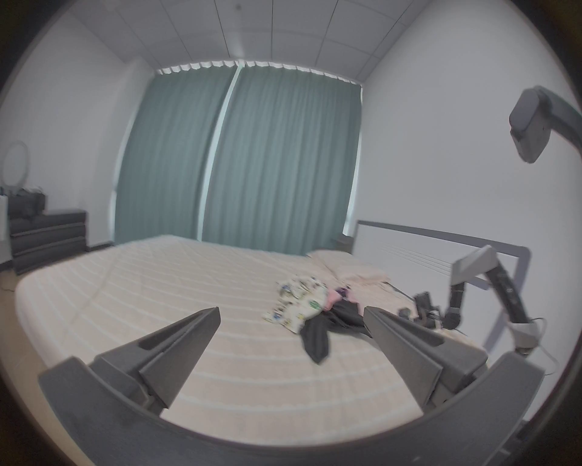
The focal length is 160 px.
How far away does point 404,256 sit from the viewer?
2.992ft

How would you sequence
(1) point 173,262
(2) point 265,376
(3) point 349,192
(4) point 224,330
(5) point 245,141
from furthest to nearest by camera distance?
(3) point 349,192 → (5) point 245,141 → (1) point 173,262 → (4) point 224,330 → (2) point 265,376

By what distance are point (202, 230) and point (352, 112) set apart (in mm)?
2520

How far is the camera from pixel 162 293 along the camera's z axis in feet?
1.713

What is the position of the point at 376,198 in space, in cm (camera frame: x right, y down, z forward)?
(81.8, -32.5, 136.9)

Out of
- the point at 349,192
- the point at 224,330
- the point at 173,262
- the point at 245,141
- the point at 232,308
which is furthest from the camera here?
the point at 349,192

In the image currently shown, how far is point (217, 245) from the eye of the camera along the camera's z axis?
55.96 inches

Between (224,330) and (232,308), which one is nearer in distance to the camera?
(224,330)

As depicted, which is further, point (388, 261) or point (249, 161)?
point (249, 161)

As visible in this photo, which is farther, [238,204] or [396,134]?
[238,204]

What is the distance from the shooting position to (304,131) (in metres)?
1.740

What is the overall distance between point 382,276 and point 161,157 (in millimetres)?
2764

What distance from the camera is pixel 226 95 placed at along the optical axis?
1563mm

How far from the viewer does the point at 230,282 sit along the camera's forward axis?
2.545 ft

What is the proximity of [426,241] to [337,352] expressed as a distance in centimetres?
81.1

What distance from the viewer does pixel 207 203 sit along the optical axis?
68.31 inches

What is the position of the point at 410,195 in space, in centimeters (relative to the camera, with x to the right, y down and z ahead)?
(85.4, -26.4, 93.2)

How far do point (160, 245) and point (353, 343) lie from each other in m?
1.459

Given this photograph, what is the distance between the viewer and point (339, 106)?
1.728 m

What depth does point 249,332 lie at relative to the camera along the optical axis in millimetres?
461

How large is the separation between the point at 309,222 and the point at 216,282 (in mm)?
1369

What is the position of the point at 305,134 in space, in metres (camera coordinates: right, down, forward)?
(0.185, -1.215, 1.747)

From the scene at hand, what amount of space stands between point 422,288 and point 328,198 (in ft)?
4.716
